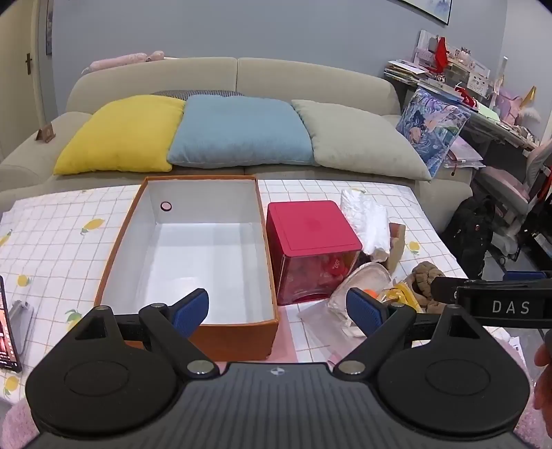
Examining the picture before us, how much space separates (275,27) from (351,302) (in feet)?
5.054

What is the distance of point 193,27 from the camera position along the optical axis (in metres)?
1.032

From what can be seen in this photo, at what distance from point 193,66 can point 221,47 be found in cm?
22.5

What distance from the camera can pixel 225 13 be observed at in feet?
3.329

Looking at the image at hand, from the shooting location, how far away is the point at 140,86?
3.403 feet

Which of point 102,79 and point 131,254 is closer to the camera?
point 131,254

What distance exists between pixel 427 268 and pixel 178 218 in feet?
1.678

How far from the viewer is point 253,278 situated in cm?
43.6

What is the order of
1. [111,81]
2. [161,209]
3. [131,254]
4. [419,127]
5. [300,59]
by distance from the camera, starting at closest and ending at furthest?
1. [131,254]
2. [161,209]
3. [419,127]
4. [111,81]
5. [300,59]

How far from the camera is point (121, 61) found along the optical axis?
1.015 metres

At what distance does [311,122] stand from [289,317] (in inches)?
25.57

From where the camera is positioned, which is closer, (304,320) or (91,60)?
(304,320)

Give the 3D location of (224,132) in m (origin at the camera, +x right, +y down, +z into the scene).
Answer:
(-0.149, -0.276, 0.677)

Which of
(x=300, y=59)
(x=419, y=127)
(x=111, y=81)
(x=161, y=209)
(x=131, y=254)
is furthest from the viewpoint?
(x=300, y=59)

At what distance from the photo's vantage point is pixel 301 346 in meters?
0.355

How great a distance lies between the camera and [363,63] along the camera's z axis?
4.335ft

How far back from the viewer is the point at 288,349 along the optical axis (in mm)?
350

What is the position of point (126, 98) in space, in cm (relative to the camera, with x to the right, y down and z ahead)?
(-60.8, -53.3, 80.3)

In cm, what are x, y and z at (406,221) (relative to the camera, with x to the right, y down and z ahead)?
(34.6, -2.4, 62.9)

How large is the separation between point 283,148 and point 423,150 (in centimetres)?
60.7

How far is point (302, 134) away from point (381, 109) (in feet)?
2.995

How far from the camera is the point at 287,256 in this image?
330 mm
